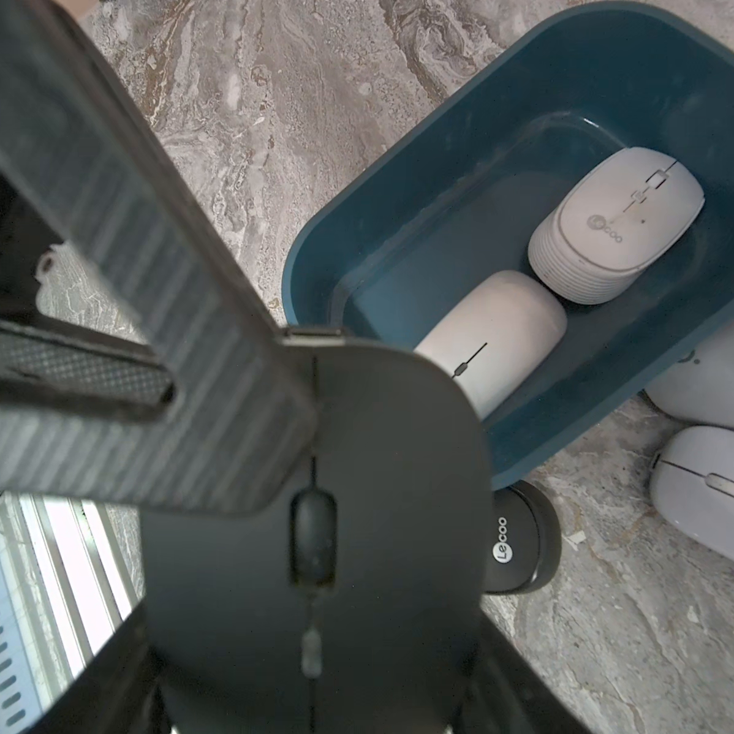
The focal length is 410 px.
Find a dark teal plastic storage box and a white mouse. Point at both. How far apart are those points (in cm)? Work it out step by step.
Dark teal plastic storage box: pixel (613, 78), depth ≈ 24.4 cm
White mouse: pixel (499, 332), depth ≈ 23.5 cm
Difference across the image ≈ 15.9 cm
Depth difference = 24.4 - 23.5 = 0.9 cm
Distance = √(difference across the image² + depth difference²) = √(15.9² + 0.9²) = 15.9 cm
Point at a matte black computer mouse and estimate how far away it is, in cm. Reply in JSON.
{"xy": [315, 614], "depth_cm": 6.6}
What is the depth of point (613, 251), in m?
0.223
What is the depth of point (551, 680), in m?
0.073
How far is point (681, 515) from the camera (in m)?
0.209
